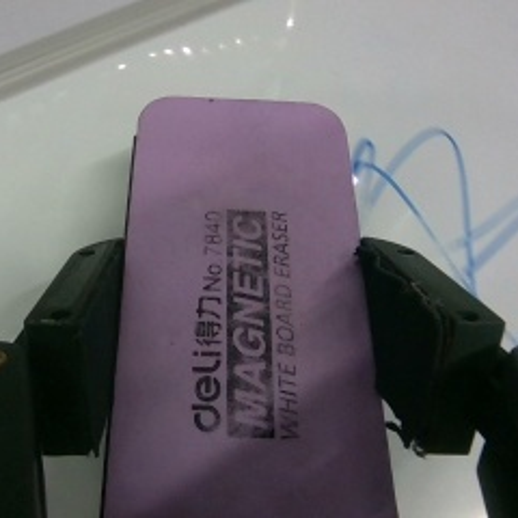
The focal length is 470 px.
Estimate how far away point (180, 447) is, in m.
0.075
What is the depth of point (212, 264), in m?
0.087
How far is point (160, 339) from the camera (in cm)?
8.2
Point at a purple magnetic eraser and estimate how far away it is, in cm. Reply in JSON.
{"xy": [249, 437], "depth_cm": 7.6}
